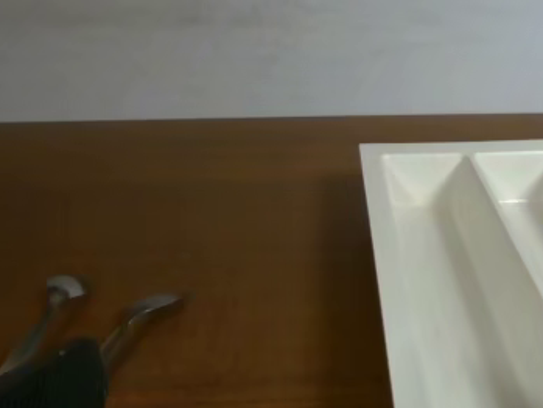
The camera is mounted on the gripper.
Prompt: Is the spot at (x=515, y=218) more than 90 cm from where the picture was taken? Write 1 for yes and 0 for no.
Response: 0

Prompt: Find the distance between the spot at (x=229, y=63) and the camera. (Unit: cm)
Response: 59.4 cm

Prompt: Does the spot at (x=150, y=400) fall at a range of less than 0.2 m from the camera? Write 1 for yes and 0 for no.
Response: 0

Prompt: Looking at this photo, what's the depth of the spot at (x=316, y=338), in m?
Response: 0.323 m

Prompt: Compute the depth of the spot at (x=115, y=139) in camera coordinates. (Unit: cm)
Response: 59.9 cm

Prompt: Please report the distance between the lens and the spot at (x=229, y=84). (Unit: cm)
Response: 60.7 cm

